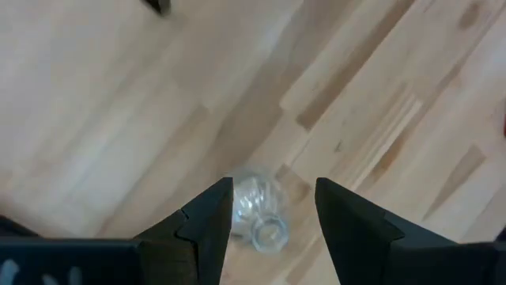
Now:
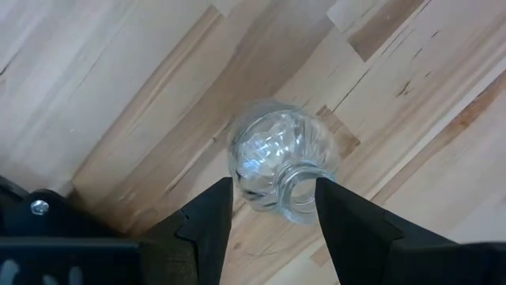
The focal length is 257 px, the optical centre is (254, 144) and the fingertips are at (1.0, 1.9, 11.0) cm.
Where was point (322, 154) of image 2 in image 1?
[279, 205]
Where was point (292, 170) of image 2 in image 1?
[259, 218]
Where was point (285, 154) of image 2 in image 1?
[255, 208]
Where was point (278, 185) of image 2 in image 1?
[251, 229]
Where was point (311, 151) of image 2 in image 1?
[270, 204]
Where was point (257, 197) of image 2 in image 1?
[238, 238]
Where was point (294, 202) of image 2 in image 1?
[263, 239]
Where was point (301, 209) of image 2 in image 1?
[268, 243]
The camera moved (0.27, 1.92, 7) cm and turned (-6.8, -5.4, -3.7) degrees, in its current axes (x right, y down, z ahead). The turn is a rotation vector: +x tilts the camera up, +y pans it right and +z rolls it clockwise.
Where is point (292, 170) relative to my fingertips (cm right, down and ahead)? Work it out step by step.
Same point in image 1: (259, 218)
Lens distortion: small
With the camera's turn undone = (259, 218) rotated by (6.8, 5.4, 3.7) degrees = (279, 187)
Parallax in y = 187 - 170 = 17 px
Pixels from centre = 187 - 144 = 43 px
Depth = (focal length × move down - pixels from centre × move ahead) / parallax = (257 × 1.92 - 43 × 7) / 17 = (493.44 - 301) / 17 = 192.44 / 17 = 11.3 cm
Right of the camera = (x - centre x) × depth / focal length = (292 - 254) × 11.3 / 257 = 1.7 cm
Down from the camera = (y - centre y) × depth / focal length = (170 - 144) × 11.3 / 257 = 1.1 cm
From the fingertips = (right, down, depth) - fingertips = (1.7, 1.1, 11.3) - (1.0, 1.9, 11.0) = (0.7, -0.8, 0.3) cm
Between the fingers? maybe
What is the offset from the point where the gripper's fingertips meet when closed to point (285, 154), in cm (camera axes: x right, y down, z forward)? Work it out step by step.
Same point in image 1: (255, 208)
Lens distortion: small
With the camera's turn undone = (255, 208) rotated by (6.8, 5.4, 3.7) degrees = (276, 177)
Parallax in y = 177 - 154 = 23 px
Pixels from centre = 177 - 144 = 33 px
Depth = (focal length × move down - pixels from centre × move ahead) / parallax = (257 × 1.92 - 33 × 7) / 23 = (493.44 - 231) / 23 = 262.44 / 23 = 11.4 cm
Right of the camera = (x - centre x) × depth / focal length = (285 - 254) × 11.4 / 257 = 1.4 cm
Down from the camera = (y - centre y) × depth / focal length = (154 - 144) × 11.4 / 257 = 0.4 cm
From the fingertips = (right, down, depth) - fingertips = (1.4, 0.4, 11.4) - (1.0, 1.9, 11.0) = (0.4, -1.5, 0.4) cm
Between the fingers? maybe
